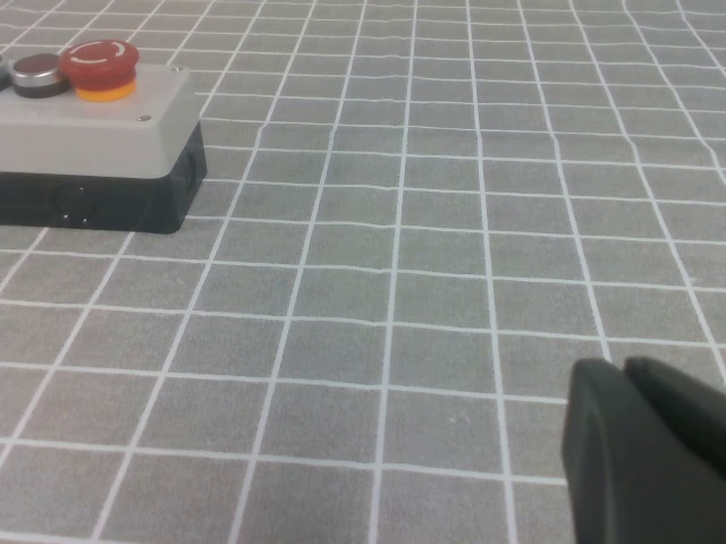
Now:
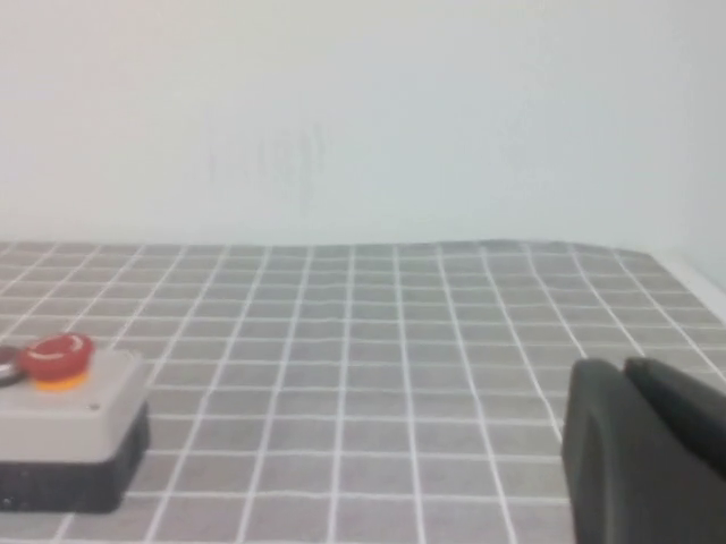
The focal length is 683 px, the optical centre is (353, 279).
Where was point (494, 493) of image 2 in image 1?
[567, 230]
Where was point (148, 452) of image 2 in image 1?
[205, 180]
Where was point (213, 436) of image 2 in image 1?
[271, 168]
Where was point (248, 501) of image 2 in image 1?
[310, 229]
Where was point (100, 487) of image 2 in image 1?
[159, 207]
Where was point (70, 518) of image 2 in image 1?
[131, 236]
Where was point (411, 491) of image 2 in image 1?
[478, 226]
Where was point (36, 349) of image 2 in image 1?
[77, 54]
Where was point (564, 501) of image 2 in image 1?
[643, 239]
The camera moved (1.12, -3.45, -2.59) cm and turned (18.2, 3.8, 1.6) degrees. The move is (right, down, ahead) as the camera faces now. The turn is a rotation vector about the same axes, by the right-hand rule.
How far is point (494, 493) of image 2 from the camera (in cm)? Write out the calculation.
In image 1: (567, 230)
Lens distortion: small
Without the rotation = (567, 230) rotated by (-18.2, -3.8, -1.6) degrees = (524, 444)
Disparity in y = 444 - 493 = -49 px
Pixels from centre = 444 - 279 = 165 px
Depth = (focal length * move down - pixels from centre * move ahead) / disparity = (683 * (-3.45) - 165 * (-2.59)) / (-49) = (-2356.35 - (-427.35)) / (-49) = -1929 / (-49) = 39.4 cm
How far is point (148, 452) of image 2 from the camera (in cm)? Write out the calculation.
In image 1: (205, 180)
Lens distortion: small
Without the rotation = (205, 180) rotated by (-18.2, -3.8, -1.6) degrees = (156, 404)
Disparity in y = 404 - 452 = -48 px
Pixels from centre = 404 - 279 = 125 px
Depth = (focal length * move down - pixels from centre * move ahead) / disparity = (683 * (-3.45) - 125 * (-2.59)) / (-48) = (-2356.35 - (-323.75)) / (-48) = -2032.6 / (-48) = 42.3 cm
